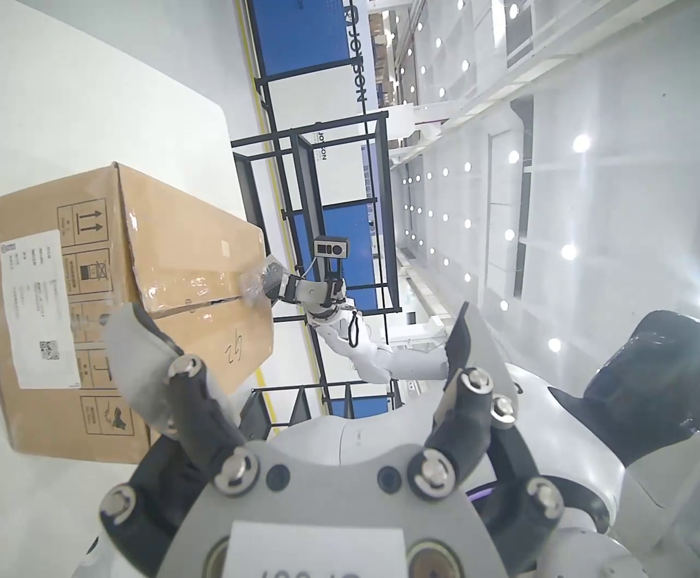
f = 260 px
> depth of pixel (405, 481)
Tell me briefly.
Maybe 6 centimetres.
> How far does pixel (169, 237) lie from the point of view of this shot? Tell me briefly.
Somewhere near 24 centimetres.
> Pixel (251, 319): how much farther than pixel (105, 420)? Tell me briefly.
21 centimetres more distance.
> Determine the distance from pixel (251, 319) to pixel (405, 481). Tell me briefly.
About 38 centimetres.
> In this picture, how far from the camera is pixel (436, 73)? Tell me briefly.
Roughly 463 centimetres.
> Quick check: how far is pixel (436, 73) from pixel (105, 420)? Tell me briefly.
Around 644 centimetres.
> Depth-wise, which is further back, pixel (151, 261) or pixel (439, 177)? Tell me briefly.
I think pixel (439, 177).
